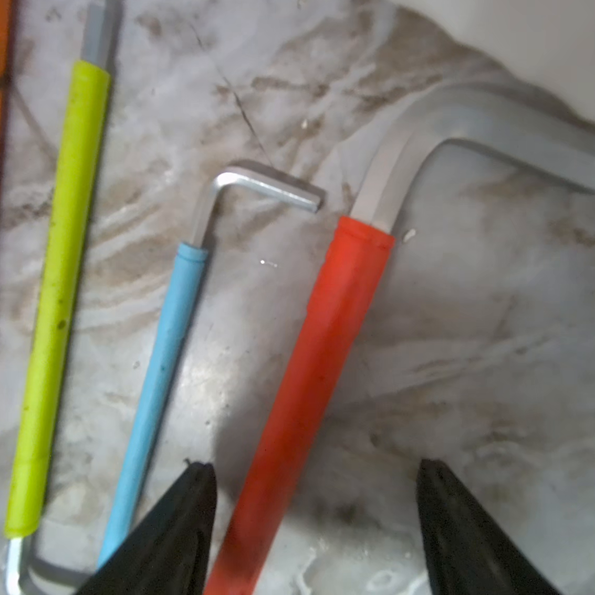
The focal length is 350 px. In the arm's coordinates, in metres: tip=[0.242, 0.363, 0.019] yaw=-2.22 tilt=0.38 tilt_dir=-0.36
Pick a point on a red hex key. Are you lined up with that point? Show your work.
Red hex key: pixel (344, 302)
Going straight down, the gripper lands at: (321, 471)
Error right in the image ~ 0.006 m
Error up in the image ~ 0.047 m
Image right, in the arm's axes = (cos(yaw), sin(yaw)) = (cos(-2.22), sin(-2.22)) = (-0.605, -0.797)
Image up, in the arm's axes = (-sin(yaw), cos(yaw)) = (0.797, -0.605)
Move = error right * image right + error up * image up = 0.006 * (-0.605, -0.797) + 0.047 * (0.797, -0.605) = (0.034, -0.033) m
Target = tip + move = (0.242, 0.363) + (0.034, -0.033) = (0.276, 0.330) m
Length of the move = sqrt(0.034**2 + (-0.033)**2) = 0.047 m
Lined up (within 0.02 m)? 0.047 >= 0.02, so no
